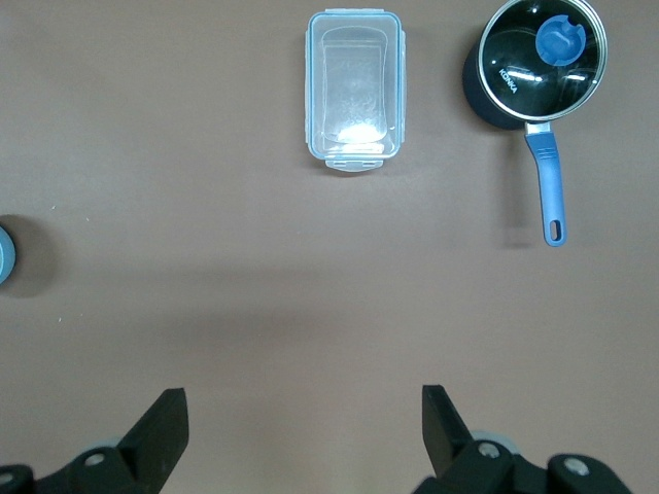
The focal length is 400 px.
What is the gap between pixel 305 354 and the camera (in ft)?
2.181

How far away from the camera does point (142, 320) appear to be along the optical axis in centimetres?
66.8

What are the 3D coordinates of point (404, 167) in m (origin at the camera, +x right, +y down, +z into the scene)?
(0.114, -0.129, 0.631)

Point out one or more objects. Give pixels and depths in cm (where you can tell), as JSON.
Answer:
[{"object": "blue handle", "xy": [548, 183], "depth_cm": 54.5}, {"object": "clear lidded plastic box", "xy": [354, 89]}]

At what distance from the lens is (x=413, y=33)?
611 millimetres

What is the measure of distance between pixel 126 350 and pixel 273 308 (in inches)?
10.44

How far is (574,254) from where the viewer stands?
63.6 cm

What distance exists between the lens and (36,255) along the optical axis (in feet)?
2.174

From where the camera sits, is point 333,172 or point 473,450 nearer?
point 473,450

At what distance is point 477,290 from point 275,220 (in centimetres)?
34.7

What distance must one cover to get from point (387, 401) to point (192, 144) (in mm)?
532

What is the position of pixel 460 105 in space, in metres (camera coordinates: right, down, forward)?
(0.201, -0.223, 0.619)

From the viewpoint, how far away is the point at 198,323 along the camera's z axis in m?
0.666

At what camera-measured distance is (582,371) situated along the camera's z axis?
655 millimetres

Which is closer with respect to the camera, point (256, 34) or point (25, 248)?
point (256, 34)

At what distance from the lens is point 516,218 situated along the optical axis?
63.3 centimetres

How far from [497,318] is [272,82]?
524 mm

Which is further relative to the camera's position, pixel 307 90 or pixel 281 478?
pixel 281 478
